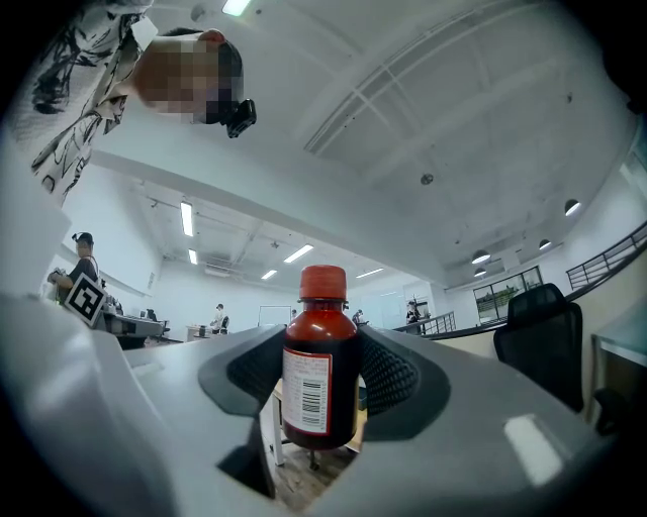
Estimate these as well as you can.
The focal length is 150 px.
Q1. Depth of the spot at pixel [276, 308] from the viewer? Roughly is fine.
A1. Approx. 16 ft.

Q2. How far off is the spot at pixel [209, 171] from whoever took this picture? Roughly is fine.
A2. Approx. 3 ft.

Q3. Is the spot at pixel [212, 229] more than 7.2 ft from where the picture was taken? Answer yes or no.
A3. Yes.

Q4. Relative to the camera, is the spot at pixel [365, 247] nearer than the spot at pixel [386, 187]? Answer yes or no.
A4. Yes.

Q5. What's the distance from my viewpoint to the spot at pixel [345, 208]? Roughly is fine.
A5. Approx. 7 ft.

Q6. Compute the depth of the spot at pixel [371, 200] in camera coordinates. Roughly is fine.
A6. Approx. 9 ft.

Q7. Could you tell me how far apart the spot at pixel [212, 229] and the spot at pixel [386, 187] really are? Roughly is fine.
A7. Approx. 15 ft.

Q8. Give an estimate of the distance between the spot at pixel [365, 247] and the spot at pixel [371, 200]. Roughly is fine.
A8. Approx. 4 ft.

